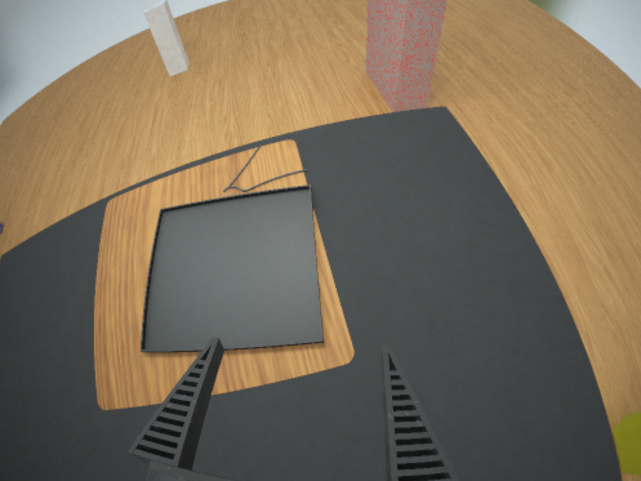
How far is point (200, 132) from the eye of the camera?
5.767 ft

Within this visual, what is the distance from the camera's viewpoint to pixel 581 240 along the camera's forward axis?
3.872 ft

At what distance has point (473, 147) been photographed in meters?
0.510

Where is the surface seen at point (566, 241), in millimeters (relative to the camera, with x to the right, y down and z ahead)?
(1196, -17, 1186)

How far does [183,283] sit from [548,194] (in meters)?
1.699

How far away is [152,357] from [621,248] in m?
2.019

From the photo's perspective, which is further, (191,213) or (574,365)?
(191,213)

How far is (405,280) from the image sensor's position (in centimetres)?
39.9

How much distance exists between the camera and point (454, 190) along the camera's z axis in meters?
0.465

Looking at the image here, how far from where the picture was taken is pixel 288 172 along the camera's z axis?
0.509 metres

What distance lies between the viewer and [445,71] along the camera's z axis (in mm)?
1909

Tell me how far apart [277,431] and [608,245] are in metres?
1.788

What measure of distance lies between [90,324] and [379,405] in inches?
18.36

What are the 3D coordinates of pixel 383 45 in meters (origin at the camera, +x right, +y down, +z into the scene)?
(0.321, -1.092, 1.481)

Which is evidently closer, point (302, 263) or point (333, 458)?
point (333, 458)

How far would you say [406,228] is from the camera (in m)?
0.437

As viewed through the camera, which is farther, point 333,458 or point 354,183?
point 354,183

